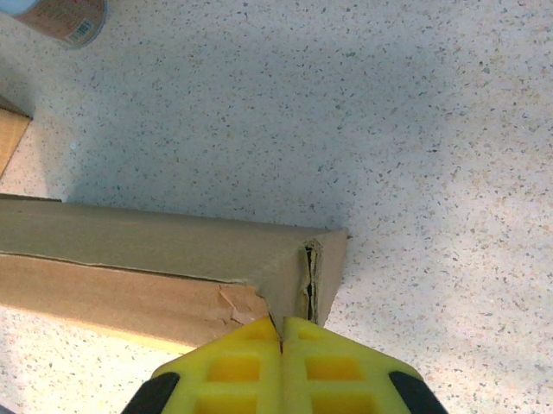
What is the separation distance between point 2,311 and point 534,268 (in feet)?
1.617

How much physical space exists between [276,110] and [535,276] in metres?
0.231

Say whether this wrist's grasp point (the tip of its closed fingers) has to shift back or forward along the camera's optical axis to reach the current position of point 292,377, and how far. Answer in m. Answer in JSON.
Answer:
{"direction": "back", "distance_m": 0.031}

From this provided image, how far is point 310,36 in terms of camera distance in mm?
284

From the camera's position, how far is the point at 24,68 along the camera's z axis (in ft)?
1.194

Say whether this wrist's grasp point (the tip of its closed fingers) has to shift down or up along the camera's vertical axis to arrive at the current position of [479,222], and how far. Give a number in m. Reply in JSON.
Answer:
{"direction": "up", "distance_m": 0.026}

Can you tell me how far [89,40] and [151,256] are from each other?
31.8 cm

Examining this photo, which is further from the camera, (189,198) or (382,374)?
(189,198)

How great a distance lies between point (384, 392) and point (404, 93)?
25.2 cm

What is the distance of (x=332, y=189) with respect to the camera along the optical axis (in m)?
0.273

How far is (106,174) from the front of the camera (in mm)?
330

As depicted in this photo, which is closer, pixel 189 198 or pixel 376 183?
pixel 376 183

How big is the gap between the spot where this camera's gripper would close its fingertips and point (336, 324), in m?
0.189

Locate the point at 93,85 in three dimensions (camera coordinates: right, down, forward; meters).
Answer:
(-0.186, -0.126, 0.339)

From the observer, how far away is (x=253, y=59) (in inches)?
11.66

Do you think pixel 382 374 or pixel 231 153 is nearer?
pixel 382 374

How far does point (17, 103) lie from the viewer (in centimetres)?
36.4

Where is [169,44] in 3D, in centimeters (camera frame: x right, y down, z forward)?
(-10.2, -15.8, 31.9)

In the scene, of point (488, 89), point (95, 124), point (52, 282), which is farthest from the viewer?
point (95, 124)

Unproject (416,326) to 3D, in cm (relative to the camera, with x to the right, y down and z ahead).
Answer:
(10.4, 8.7, 25.2)

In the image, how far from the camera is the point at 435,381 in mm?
247

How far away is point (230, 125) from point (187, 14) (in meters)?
0.119

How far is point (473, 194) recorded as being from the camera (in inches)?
9.72

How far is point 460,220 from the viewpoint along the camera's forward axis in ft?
0.814

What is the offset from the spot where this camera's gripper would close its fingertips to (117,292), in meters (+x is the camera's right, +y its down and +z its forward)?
(-0.058, -0.006, 0.025)

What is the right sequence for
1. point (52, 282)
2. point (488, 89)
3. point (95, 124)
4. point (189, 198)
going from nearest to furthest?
1. point (52, 282)
2. point (488, 89)
3. point (189, 198)
4. point (95, 124)

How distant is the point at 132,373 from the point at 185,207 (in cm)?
16.3
